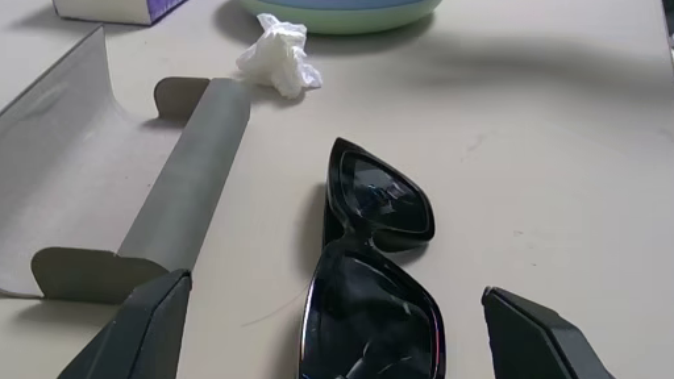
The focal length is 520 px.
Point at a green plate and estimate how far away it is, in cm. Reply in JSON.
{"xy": [323, 21], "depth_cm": 40.4}
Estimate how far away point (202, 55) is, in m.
0.396
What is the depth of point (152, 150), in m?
0.292
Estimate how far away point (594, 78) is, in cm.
34.2
